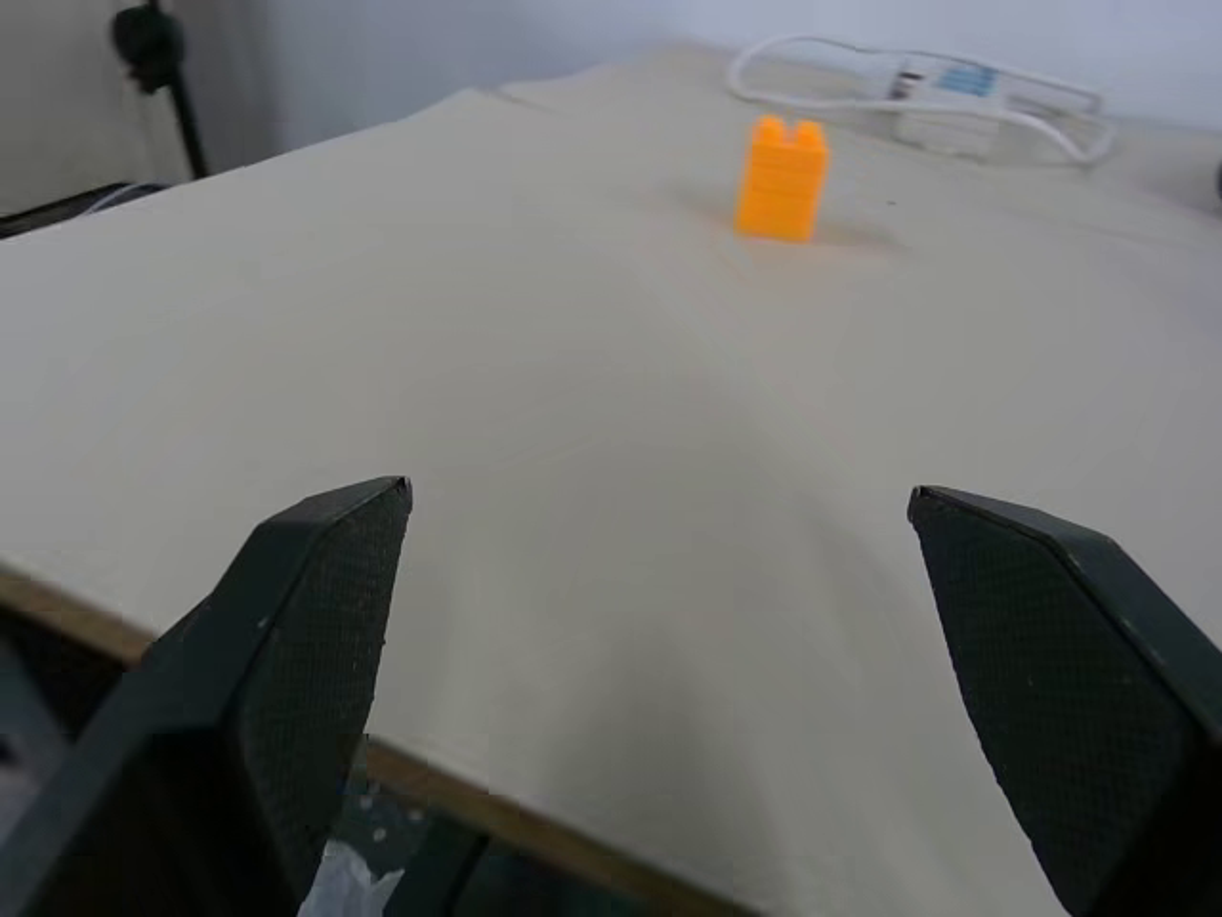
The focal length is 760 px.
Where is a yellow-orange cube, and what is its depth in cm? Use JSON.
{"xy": [785, 178], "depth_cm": 30.3}
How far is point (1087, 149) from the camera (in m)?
0.475
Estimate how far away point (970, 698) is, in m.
0.087
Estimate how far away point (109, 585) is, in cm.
15.1
